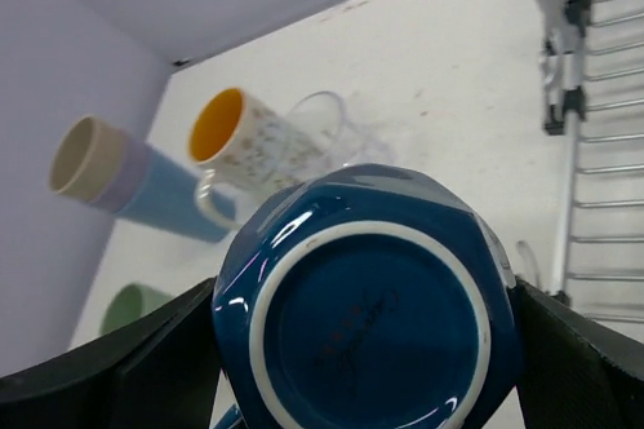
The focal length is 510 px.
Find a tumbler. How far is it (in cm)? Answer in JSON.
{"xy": [114, 171], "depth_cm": 49.1}
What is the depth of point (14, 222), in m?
0.734
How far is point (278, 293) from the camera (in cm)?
9.8
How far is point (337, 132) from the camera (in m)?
0.500
